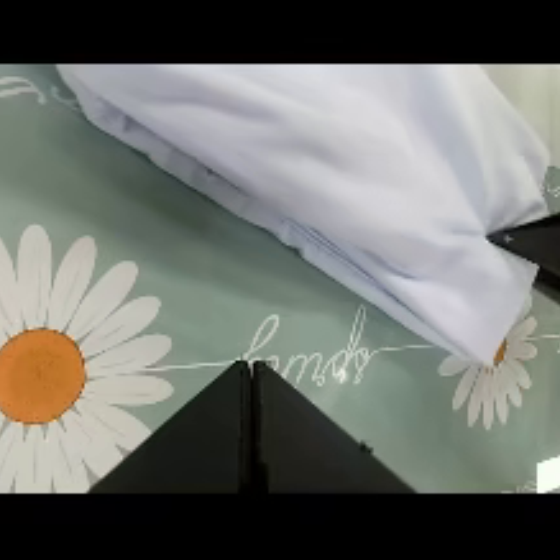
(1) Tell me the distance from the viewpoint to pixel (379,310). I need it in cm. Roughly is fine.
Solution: Approx. 37 centimetres
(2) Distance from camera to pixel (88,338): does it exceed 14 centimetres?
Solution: Yes
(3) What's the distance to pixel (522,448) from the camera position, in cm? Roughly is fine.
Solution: Approx. 47 centimetres
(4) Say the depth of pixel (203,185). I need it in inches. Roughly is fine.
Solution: Approx. 12 inches
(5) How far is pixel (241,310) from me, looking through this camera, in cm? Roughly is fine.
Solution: Approx. 31 centimetres
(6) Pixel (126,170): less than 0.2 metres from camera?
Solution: No
